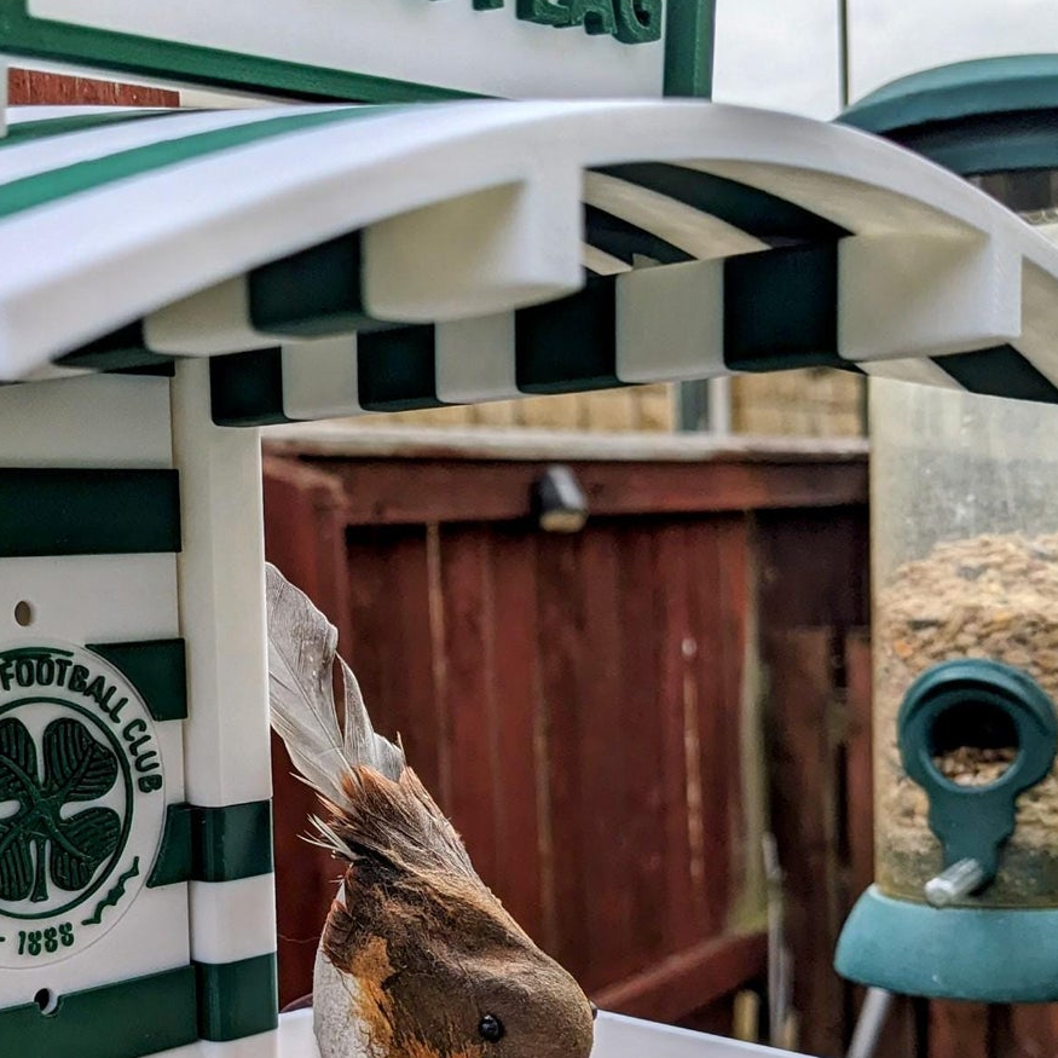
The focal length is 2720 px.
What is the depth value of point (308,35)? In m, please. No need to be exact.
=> ~0.43 m.
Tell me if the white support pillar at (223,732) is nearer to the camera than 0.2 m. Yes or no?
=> No.
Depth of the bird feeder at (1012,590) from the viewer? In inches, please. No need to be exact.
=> ~33 in.
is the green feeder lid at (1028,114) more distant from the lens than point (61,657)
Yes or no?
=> Yes.
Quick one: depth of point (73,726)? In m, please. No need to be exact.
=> ~0.48 m.
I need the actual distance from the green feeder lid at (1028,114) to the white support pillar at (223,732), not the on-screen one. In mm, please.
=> ~350 mm.
